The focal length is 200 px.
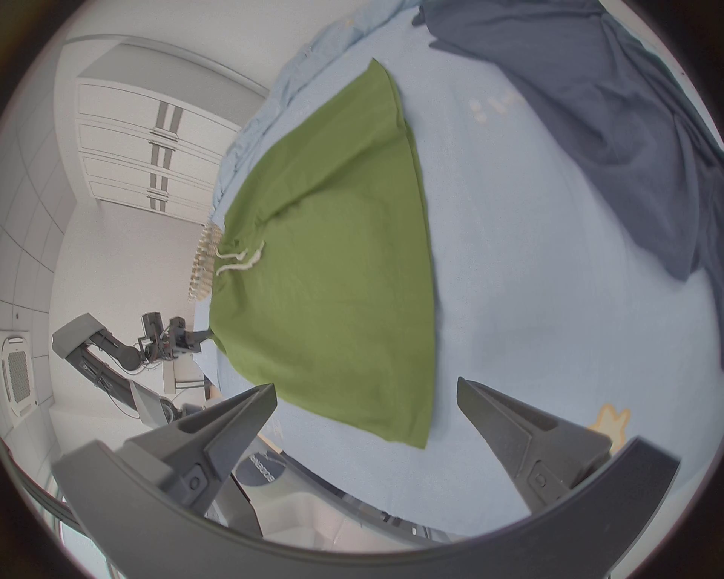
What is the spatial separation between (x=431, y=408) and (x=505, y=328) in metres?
0.07

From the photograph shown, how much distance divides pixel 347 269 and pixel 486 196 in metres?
0.12

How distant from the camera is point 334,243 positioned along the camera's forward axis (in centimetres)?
19.2

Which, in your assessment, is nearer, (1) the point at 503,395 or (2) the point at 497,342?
(1) the point at 503,395

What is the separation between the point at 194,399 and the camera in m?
2.36

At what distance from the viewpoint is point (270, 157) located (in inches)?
11.66

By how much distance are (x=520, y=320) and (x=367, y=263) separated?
117mm

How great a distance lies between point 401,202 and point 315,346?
154mm

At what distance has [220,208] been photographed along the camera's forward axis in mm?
846

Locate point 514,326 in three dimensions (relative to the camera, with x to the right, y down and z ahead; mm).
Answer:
(84, 20, 89)

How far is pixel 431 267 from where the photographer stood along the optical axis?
0.13 m

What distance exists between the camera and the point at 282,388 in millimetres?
195

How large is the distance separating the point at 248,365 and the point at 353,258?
0.738ft

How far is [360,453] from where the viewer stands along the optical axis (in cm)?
13.8

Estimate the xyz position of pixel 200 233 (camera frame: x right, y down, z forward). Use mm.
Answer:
(-2083, -732, 2038)

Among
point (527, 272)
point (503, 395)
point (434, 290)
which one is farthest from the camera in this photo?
point (434, 290)

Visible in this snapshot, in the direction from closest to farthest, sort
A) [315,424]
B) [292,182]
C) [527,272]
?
1. [527,272]
2. [315,424]
3. [292,182]

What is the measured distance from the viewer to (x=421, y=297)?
127 mm

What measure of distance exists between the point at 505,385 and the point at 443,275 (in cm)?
7.6

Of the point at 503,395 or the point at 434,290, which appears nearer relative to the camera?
the point at 503,395

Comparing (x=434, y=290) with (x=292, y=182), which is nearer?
(x=434, y=290)

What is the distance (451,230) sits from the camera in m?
0.12

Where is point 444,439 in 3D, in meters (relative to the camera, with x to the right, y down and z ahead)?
(0.053, 0.095, 0.101)
